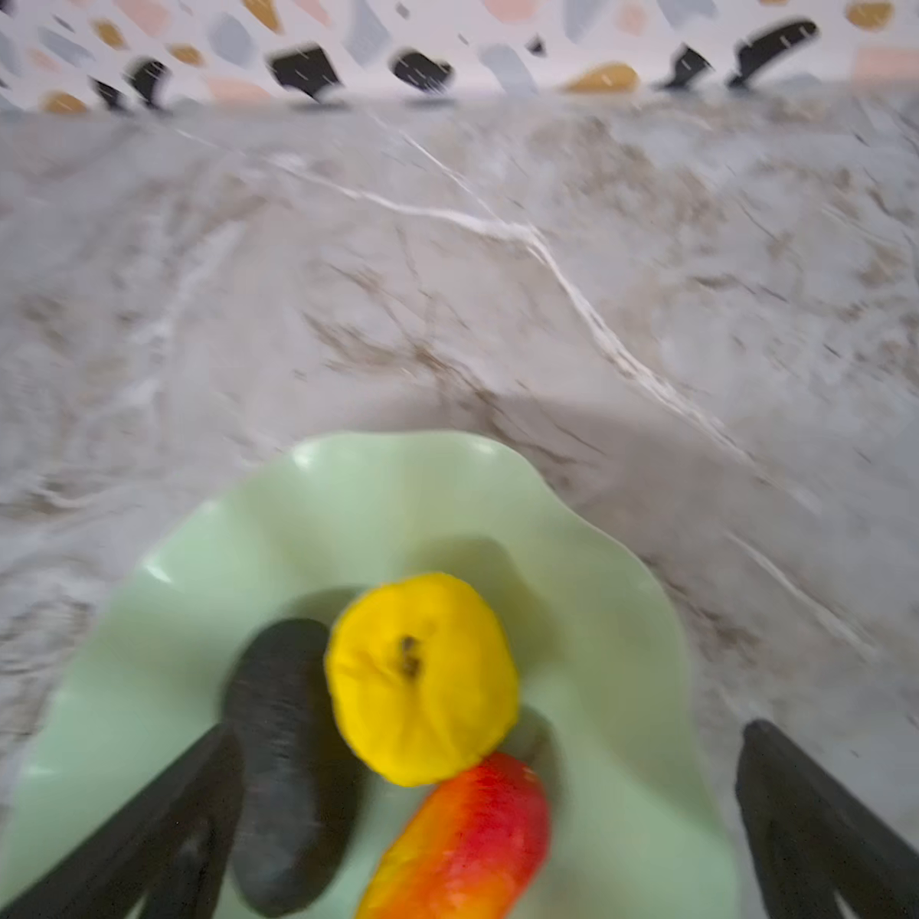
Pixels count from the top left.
Measured against the claw, the yellow fruit at [419, 662] lies left.
Relative to the camera, the dark oval fruit at [301, 767] sits at a depth of 17.5 cm.
Given the red-orange elongated fruit at [469, 850] and the mint fruit bowl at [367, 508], the closer one to the gripper is the red-orange elongated fruit.
The yellow fruit at [419, 662] lies ahead of the gripper tips, along the gripper axis, by 5.8 cm.
To face the dark oval fruit at [301, 767] head-on, the hand should translate 6.3 cm left and 8.1 cm down.
